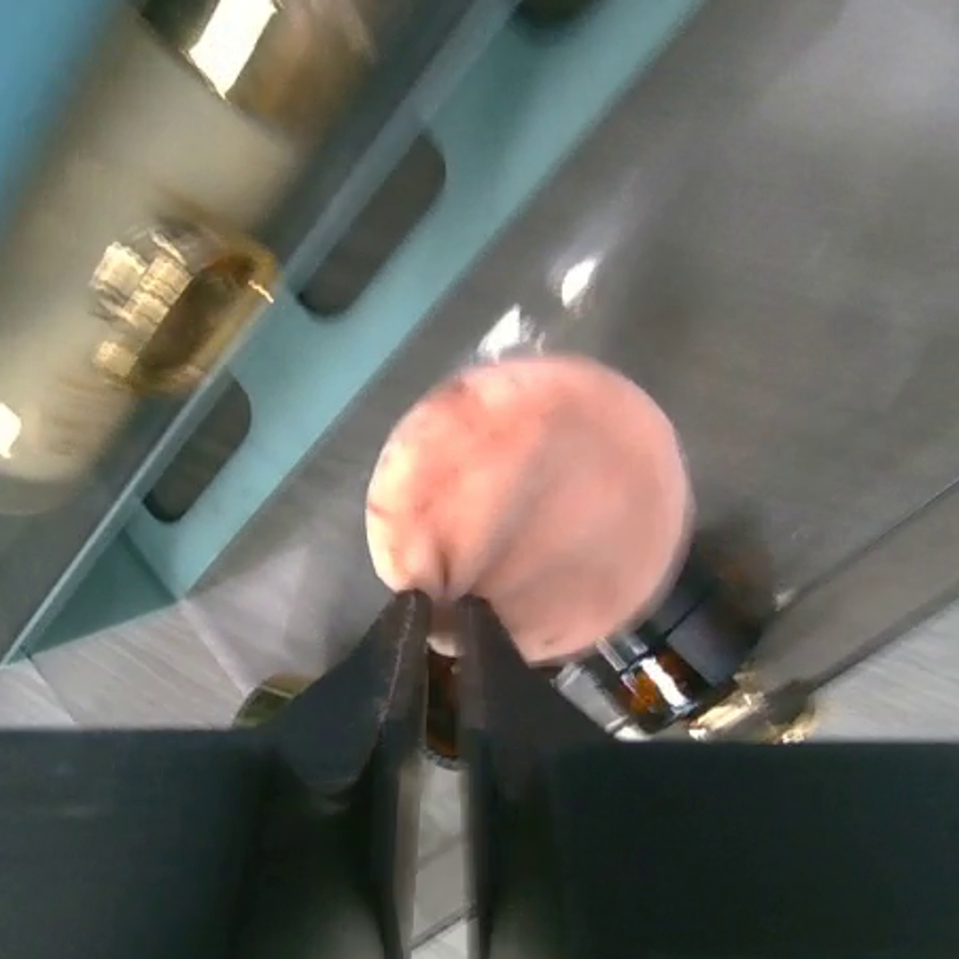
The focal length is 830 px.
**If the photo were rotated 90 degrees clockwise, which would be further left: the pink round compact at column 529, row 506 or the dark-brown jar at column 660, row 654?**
The dark-brown jar.

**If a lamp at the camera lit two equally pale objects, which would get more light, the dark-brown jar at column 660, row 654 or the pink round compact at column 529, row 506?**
The pink round compact.

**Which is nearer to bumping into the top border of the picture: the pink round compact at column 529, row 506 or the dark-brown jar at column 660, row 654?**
The pink round compact.

